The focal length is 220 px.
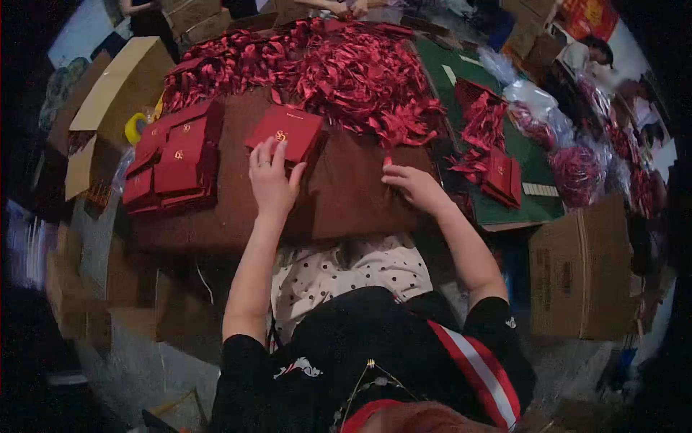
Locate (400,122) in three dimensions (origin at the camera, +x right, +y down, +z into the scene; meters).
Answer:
(0.134, -0.234, 0.500)

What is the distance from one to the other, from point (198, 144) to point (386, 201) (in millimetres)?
475

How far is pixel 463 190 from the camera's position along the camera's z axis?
504 mm

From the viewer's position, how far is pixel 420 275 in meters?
0.548

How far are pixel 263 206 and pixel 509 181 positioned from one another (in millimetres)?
605

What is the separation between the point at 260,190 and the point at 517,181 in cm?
64.9

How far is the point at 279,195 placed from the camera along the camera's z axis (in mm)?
375

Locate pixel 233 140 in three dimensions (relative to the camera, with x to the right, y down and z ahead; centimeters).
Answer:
(-32.0, -21.8, 54.5)

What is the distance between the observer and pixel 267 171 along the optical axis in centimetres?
36.9

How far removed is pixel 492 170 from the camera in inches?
19.24

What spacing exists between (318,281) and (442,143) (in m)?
0.482

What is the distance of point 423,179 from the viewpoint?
0.435 metres

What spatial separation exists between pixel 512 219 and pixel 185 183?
2.767ft

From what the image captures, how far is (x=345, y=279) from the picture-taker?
510 millimetres

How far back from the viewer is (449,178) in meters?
0.508

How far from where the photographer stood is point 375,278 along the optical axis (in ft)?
1.718

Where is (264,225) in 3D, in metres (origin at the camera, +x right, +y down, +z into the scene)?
(-0.141, 0.014, 0.364)
